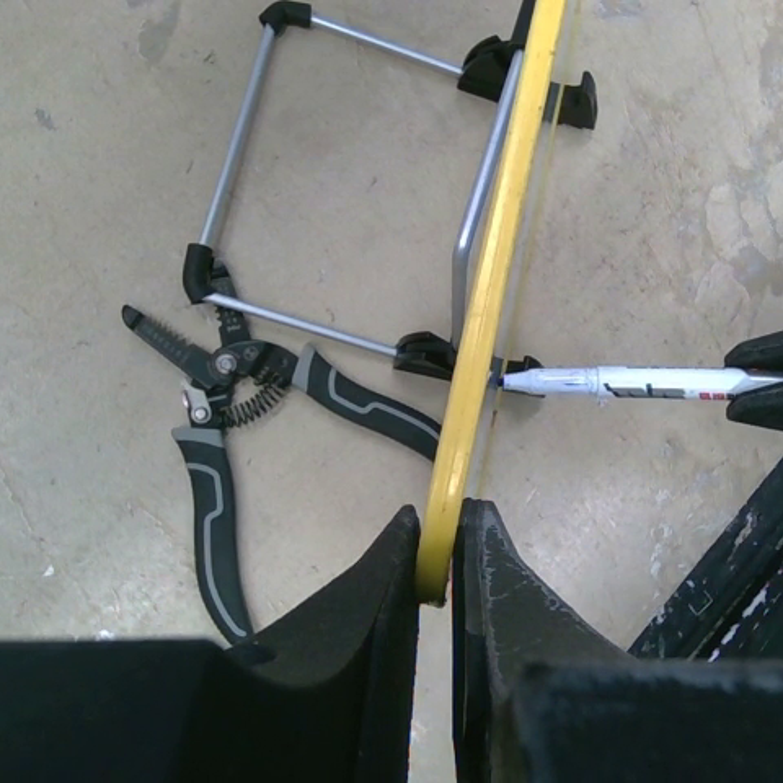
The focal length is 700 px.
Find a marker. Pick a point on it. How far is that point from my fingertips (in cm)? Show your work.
Where the fingertips would meet: at (449, 513), depth ≈ 14.8 cm
Marker: at (550, 382), depth ≈ 21.9 cm
Forward = object depth - fingertip depth = 21.9 - 14.8 = 7.1 cm
Right of the fingertips ≈ 2.8 cm
Down from the fingertips ≈ -2.9 cm
Straight-line distance = √(forward² + right² + down²) = √(7.1² + 2.8² + (-2.9)²) = 8.2 cm
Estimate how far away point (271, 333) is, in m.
0.323
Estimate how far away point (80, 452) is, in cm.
29.6
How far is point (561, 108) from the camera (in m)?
0.371
